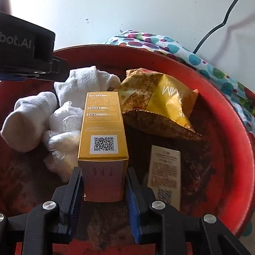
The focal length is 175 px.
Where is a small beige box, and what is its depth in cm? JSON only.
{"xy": [163, 170], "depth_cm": 13.5}
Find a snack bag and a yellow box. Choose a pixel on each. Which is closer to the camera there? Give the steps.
Snack bag: pixel (163, 99), depth ≈ 17.9 cm
Yellow box: pixel (102, 134), depth ≈ 11.3 cm
Depths: 11.3 < 17.9
Closer to the camera: yellow box
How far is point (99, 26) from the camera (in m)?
0.518
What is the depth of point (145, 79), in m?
0.194
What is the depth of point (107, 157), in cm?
9.9
